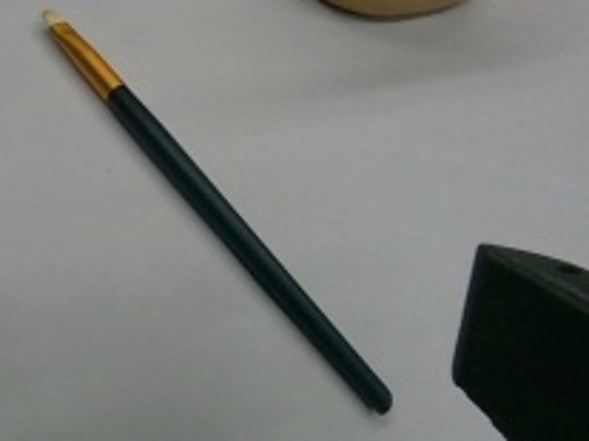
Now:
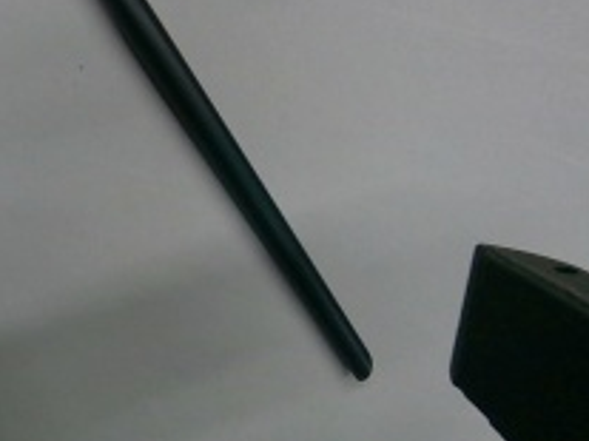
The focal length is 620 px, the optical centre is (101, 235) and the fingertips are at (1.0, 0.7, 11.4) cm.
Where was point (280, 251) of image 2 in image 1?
[294, 308]
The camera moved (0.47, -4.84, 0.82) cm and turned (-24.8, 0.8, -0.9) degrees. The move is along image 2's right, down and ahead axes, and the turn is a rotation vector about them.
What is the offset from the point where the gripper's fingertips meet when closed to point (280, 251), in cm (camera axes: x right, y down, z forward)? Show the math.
Same point in image 1: (294, 308)
Lens distortion: small
Without the rotation = (294, 308) rotated by (24.8, -0.8, 0.9) degrees = (294, 36)
Parallax in y = 36 - 251 = -215 px
Pixels from centre = 36 - 235 = -199 px
Depth = (focal length * move down - pixels from centre * move ahead) / parallax = (620 * (-4.84) - (-199) * 0.82) / (-215) = (-3000.8 - (-163.18)) / (-215) = -2837.62 / (-215) = 13.2 cm
Right of the camera = (x - centre x) * depth / focal length = (280 - 101) * 13.2 / 620 = 3.8 cm
Down from the camera = (y - centre y) * depth / focal length = (251 - 235) * 13.2 / 620 = 0.3 cm
Offset = (right, down, depth) - fingertips = (3.8, 0.3, 13.2) - (1.0, 0.7, 11.4) = (2.8, -0.4, 1.8) cm
Between the fingers? no
